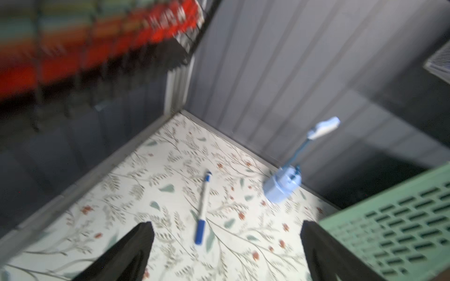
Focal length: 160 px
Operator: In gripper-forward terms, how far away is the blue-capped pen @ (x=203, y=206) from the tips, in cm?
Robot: That'd be 17.0 centimetres.
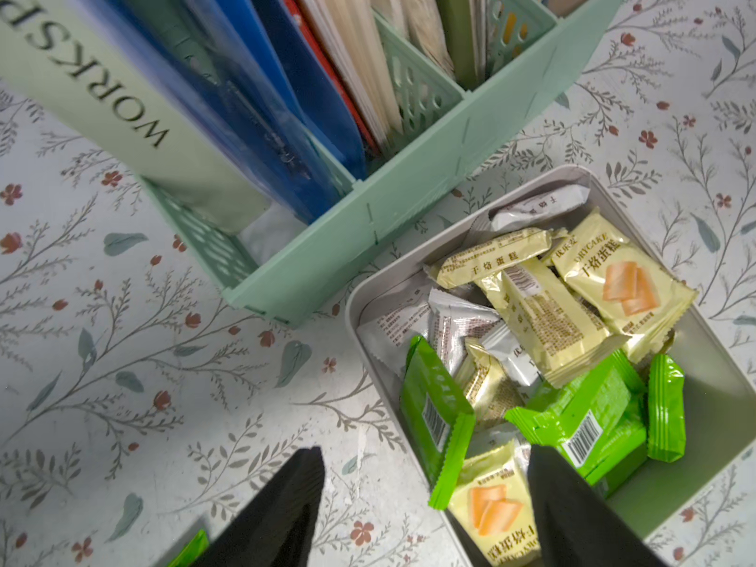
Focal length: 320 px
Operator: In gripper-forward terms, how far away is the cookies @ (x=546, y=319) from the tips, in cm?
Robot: That'd be 8.8 centimetres.
